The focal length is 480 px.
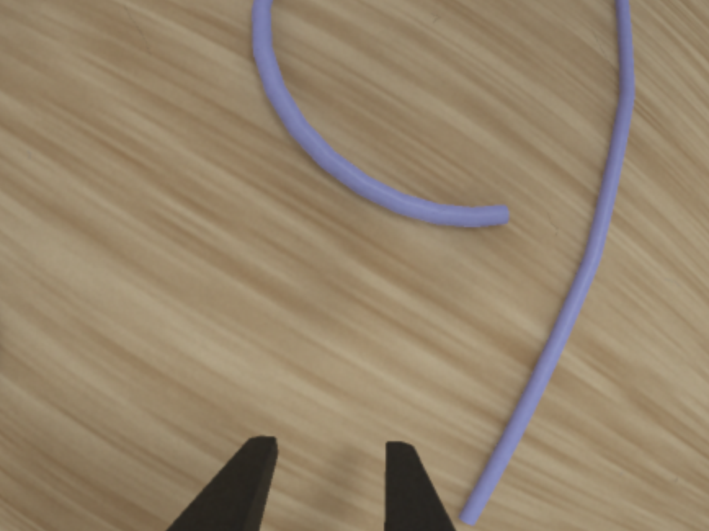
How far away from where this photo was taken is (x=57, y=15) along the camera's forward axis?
0.11 meters

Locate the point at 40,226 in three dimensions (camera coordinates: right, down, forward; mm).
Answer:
(-79, -11, 104)

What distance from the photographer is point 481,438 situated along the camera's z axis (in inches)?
4.54

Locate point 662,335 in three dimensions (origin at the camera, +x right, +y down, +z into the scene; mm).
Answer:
(94, 20, 126)

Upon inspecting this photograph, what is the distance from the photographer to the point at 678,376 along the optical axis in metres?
0.13

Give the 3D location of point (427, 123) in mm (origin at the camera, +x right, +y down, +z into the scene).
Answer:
(18, -37, 119)

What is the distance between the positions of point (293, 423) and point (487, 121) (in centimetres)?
9.2

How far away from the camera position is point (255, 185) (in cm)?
11.2

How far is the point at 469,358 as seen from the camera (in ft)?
0.38

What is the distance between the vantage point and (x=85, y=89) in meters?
0.11

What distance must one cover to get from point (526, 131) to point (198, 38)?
0.09 metres

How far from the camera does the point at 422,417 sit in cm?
11.4

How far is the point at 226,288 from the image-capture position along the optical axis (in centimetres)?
10.9

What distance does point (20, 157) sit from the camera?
4.08 inches
